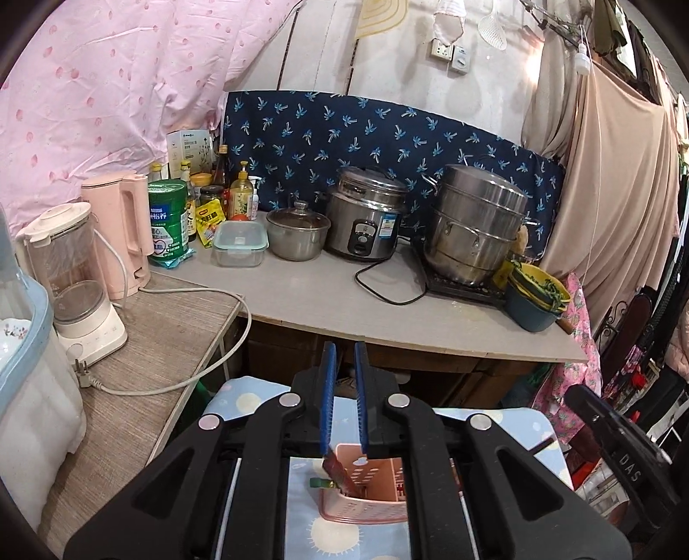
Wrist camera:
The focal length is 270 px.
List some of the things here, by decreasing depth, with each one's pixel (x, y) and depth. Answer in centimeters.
yellow pump bottle: [240, 193], 79.8 cm
yellow seasoning packet: [209, 215], 73.3 cm
silver rice cooker: [366, 208], 71.6 cm
steel pot with lid: [298, 233], 69.7 cm
clear food container: [235, 244], 61.9 cm
stainless steel steamer pot: [477, 214], 61.9 cm
green can: [167, 198], 48.9 cm

